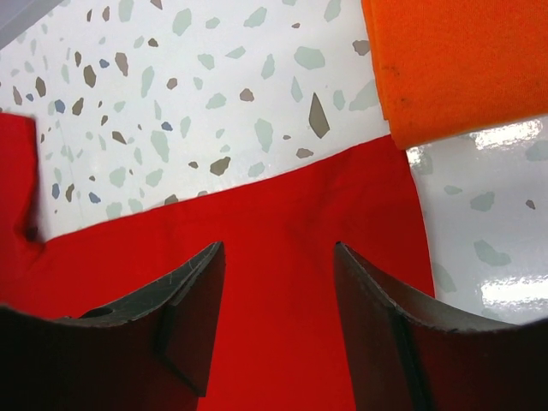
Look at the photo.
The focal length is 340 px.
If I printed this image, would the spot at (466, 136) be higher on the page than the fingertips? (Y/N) Y
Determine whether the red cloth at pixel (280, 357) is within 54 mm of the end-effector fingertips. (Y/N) N
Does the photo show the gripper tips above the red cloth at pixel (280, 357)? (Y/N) Y
